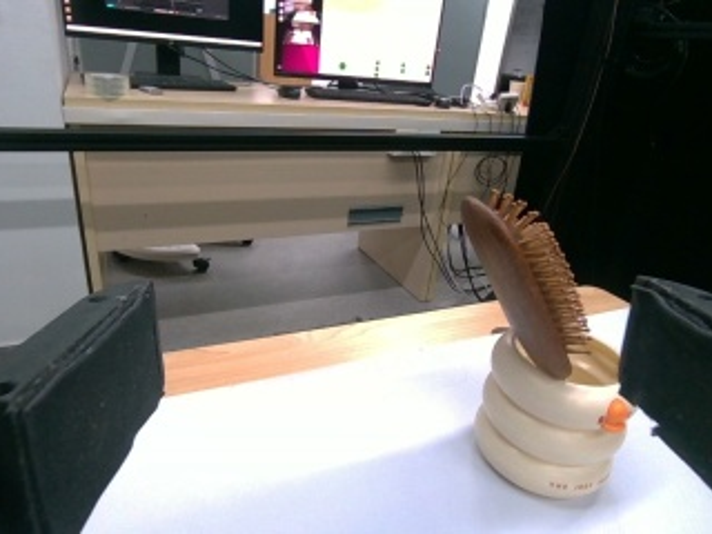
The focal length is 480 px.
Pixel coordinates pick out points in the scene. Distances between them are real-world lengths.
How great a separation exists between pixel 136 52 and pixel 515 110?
1.395m

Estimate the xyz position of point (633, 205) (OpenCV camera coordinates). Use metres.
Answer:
(0.864, -0.191, 1.529)

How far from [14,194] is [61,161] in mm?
138

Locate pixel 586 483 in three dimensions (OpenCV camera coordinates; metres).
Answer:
(0.161, 0.152, 0.342)

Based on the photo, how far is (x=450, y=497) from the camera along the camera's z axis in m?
0.347

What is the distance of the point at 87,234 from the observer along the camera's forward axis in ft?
4.166

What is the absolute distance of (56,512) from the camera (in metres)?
0.059

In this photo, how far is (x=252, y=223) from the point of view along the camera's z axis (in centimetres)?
149.1

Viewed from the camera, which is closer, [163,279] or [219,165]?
[219,165]

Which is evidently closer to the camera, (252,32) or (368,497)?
(368,497)

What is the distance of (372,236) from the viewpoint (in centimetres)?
219.2

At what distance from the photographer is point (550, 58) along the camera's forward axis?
137.3 cm

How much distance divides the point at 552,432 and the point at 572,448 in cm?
1.6

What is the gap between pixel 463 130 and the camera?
164.2 centimetres

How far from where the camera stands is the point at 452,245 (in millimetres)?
1888

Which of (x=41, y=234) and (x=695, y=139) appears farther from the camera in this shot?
(x=695, y=139)

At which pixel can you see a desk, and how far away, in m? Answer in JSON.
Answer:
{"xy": [292, 167], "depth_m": 1.457}

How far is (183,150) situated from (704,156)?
1352 millimetres
